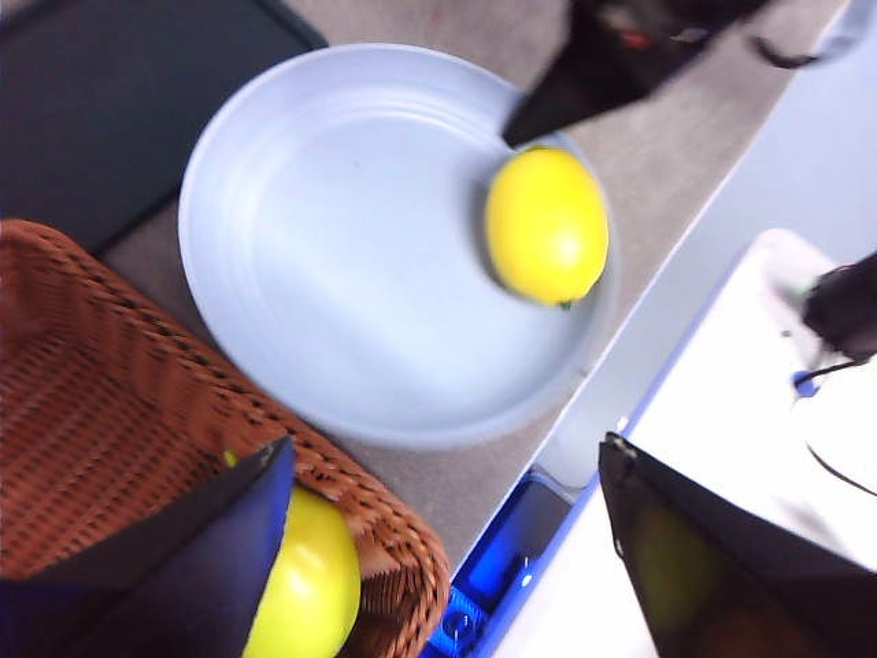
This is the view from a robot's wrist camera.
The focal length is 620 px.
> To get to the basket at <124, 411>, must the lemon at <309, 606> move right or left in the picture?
left
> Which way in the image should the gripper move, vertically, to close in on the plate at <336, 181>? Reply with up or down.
up
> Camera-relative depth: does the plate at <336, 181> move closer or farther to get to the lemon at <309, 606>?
closer
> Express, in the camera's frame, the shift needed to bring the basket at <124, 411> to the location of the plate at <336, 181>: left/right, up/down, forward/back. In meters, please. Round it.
0.10 right / 0.14 up / 0.06 forward
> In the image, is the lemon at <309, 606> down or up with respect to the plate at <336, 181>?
down
